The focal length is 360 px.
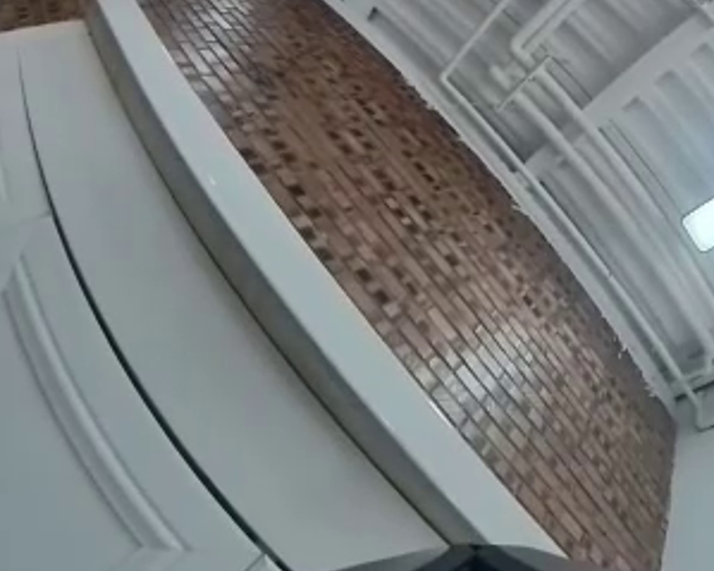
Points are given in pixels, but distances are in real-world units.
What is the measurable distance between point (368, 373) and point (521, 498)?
851 millimetres

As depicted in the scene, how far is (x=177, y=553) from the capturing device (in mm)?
167

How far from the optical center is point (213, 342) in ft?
0.84

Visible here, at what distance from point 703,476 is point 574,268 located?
1299mm

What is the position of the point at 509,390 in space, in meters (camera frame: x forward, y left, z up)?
(1.003, -0.460, -0.317)

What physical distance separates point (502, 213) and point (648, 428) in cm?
132.2

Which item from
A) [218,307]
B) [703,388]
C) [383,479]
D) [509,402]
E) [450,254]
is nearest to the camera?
[383,479]

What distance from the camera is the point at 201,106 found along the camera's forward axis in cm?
33.1

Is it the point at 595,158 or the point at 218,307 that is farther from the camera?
the point at 595,158

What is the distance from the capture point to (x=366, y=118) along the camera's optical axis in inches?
61.98

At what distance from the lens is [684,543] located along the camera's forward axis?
77.0 centimetres

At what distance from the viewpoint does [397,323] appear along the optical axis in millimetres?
972

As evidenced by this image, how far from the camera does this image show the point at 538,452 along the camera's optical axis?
35.42 inches

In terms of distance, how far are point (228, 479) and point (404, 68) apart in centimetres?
256.1

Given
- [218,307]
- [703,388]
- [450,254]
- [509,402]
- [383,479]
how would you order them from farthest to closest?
[703,388] > [450,254] > [509,402] > [218,307] > [383,479]

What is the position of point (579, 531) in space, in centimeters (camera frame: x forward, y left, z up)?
(76.9, -63.4, -73.5)

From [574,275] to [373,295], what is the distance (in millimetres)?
1340

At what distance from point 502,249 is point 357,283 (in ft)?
2.61

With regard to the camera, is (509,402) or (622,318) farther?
(622,318)

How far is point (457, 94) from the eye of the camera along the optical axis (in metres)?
2.03

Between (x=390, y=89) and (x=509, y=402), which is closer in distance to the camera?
(x=509, y=402)

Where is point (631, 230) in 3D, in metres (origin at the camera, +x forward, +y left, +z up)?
(1.664, -1.485, 0.392)

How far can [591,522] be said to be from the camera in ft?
2.63
